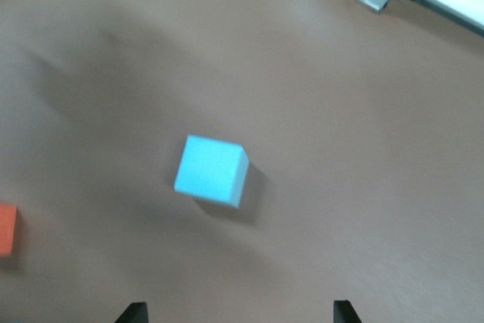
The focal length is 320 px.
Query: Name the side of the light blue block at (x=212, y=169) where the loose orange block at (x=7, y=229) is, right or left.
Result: left
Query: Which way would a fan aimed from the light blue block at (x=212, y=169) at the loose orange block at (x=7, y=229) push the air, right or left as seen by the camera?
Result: left
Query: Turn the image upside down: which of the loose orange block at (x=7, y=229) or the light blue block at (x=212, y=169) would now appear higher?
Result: the loose orange block
